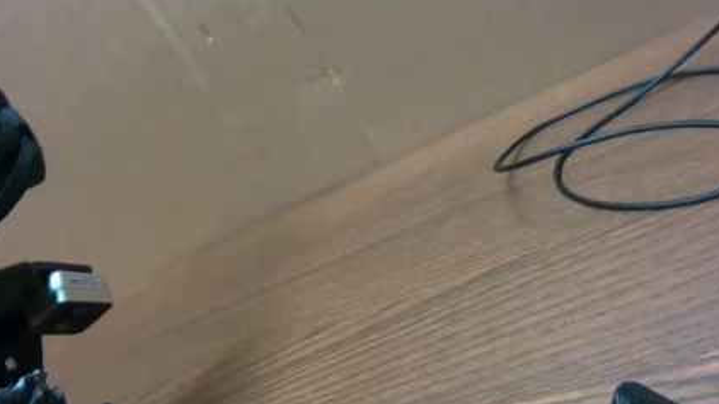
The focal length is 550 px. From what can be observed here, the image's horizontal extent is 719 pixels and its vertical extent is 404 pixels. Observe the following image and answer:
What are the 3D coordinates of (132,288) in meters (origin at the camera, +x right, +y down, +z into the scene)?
(-0.329, 0.125, 0.783)

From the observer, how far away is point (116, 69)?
643mm

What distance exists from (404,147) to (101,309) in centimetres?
38.2

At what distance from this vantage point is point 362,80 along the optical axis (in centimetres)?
61.0

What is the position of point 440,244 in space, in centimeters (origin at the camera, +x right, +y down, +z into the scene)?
(6.6, 3.5, 45.6)

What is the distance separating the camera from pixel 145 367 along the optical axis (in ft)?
1.840

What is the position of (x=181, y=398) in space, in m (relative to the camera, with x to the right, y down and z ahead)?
(-0.157, 0.173, 0.479)

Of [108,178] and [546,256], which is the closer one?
[546,256]

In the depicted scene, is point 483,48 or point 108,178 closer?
point 483,48

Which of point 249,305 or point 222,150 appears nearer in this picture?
point 249,305

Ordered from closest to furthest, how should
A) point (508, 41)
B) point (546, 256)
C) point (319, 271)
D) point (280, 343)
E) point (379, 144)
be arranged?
point (546, 256), point (280, 343), point (319, 271), point (508, 41), point (379, 144)

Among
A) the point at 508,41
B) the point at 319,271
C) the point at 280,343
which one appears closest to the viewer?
the point at 280,343

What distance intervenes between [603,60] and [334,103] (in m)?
0.283

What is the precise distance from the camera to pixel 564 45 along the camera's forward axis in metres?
0.562

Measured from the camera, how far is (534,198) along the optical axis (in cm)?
43.7

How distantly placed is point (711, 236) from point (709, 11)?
0.319 meters

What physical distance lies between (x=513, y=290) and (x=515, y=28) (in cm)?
30.9

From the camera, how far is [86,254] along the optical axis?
2.596 ft

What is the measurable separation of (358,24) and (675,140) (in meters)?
0.322

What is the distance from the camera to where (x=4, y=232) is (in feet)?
2.605

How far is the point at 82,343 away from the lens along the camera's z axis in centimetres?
71.5

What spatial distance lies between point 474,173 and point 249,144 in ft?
0.933

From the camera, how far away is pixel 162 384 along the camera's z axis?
517 mm
